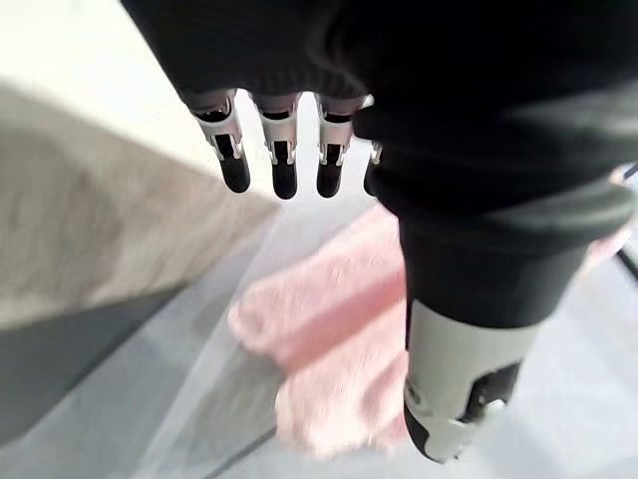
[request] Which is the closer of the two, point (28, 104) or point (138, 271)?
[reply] point (28, 104)
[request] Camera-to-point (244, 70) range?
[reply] about 7.3 centimeters
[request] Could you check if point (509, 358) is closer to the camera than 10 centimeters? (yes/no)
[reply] yes
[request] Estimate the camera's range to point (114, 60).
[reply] about 11.2 centimeters
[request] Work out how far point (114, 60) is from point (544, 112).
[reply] about 13.6 centimeters
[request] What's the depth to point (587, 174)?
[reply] about 4.9 centimeters
